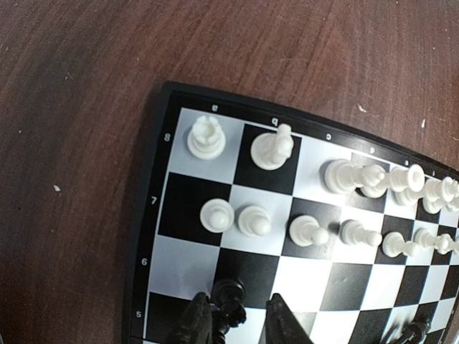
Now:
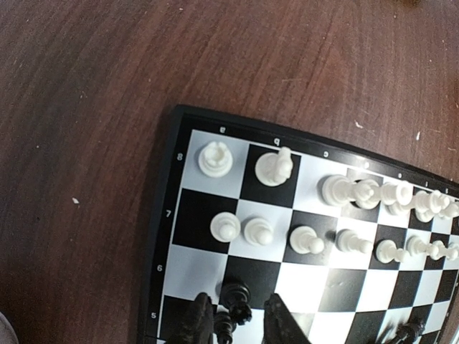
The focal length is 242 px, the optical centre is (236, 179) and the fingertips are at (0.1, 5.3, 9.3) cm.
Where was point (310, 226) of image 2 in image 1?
[312, 215]
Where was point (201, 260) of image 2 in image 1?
[189, 253]
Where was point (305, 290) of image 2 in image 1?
[306, 287]
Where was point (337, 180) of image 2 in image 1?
[341, 164]
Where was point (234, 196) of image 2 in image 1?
[227, 180]
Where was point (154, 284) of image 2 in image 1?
[138, 280]
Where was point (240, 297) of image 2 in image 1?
[233, 295]
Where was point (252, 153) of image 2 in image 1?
[248, 134]
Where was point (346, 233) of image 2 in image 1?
[351, 223]
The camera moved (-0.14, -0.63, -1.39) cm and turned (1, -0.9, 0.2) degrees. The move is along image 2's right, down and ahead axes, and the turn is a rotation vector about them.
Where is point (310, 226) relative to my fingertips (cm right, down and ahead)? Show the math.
Same point in image 1: (312, 215)
Lens distortion: small
Corrected for the turn = (312, 215) rotated by (-1, 0.9, -0.2) degrees = (317, 219)
Shift in x = 317 - 310 = 7 px, too small to triangulate
Depth ~ 13.5 cm
Right of the camera ~ 4.4 cm
Down from the camera ~ 2.7 cm
From the fingertips = (right, down, depth) - fingertips = (4.4, 2.7, 13.5) - (0.1, 5.3, 9.3) = (4.3, -2.6, 4.2) cm
Would the fingertips close on that exact spot? no
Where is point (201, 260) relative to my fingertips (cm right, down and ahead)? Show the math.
Same point in image 1: (189, 253)
Lens distortion: small
Corrected for the turn = (189, 253) rotated by (-1, 0.9, -0.2) degrees = (193, 258)
Shift in x = 193 - 201 = -8 px, too small to triangulate
Depth ~ 12.8 cm
Right of the camera ~ -1.9 cm
Down from the camera ~ 4.5 cm
From the fingertips = (right, down, depth) - fingertips = (-1.9, 4.5, 12.8) - (0.1, 5.3, 9.3) = (-2.0, -0.8, 3.5) cm
Would the fingertips close on that exact spot? no
